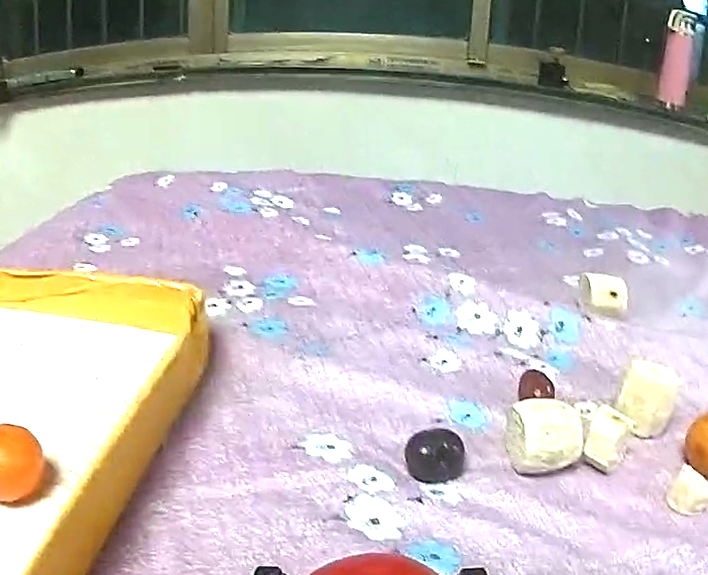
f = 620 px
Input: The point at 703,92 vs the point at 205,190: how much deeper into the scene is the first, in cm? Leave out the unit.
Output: 63.4
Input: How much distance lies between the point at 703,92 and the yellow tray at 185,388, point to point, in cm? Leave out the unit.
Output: 140.1
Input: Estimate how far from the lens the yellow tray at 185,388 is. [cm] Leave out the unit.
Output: 28.8
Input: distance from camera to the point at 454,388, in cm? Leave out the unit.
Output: 31.9
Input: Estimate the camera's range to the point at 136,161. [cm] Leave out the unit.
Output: 136.9
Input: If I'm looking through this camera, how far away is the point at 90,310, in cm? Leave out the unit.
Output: 34.5
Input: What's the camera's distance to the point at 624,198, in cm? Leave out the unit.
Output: 129.8
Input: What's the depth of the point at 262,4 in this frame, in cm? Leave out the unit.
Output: 136.7
